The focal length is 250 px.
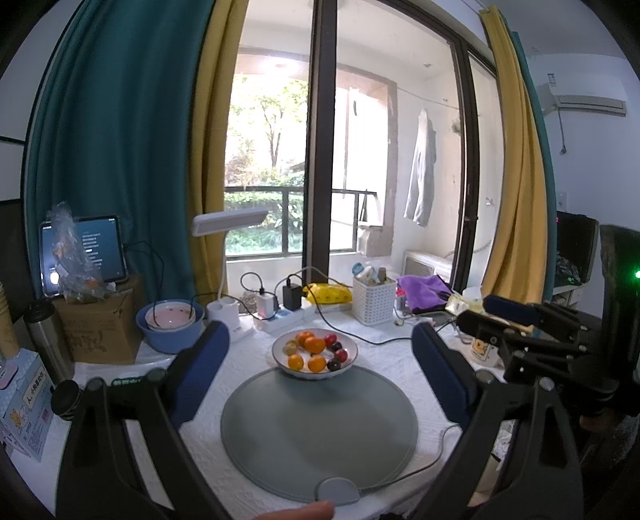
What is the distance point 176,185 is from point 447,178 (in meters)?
1.732

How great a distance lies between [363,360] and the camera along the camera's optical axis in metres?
0.489

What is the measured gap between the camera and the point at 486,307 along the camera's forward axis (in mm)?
185

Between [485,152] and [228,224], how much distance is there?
1828 millimetres

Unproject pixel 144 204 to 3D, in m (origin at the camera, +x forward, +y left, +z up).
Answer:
(0.500, 0.441, 0.138)

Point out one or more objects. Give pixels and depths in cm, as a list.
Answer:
- white bowl (347,366): 42.2 cm
- round grey mat (320,432): 30.2 cm

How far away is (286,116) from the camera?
105.2 centimetres

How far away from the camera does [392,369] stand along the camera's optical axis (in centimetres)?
45.5

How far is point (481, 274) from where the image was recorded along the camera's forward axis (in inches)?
49.99

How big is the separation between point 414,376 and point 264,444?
0.313 metres

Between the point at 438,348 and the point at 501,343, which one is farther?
the point at 501,343

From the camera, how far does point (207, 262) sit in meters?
0.550

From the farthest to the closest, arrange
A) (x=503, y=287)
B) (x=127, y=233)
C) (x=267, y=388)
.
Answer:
(x=503, y=287)
(x=127, y=233)
(x=267, y=388)

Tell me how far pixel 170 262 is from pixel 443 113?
185.7cm

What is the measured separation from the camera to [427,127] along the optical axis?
1444 mm

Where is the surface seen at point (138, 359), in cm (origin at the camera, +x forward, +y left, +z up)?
(39.4, 39.1, -21.8)

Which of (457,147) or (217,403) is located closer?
(217,403)

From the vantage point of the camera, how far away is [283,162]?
1158 millimetres
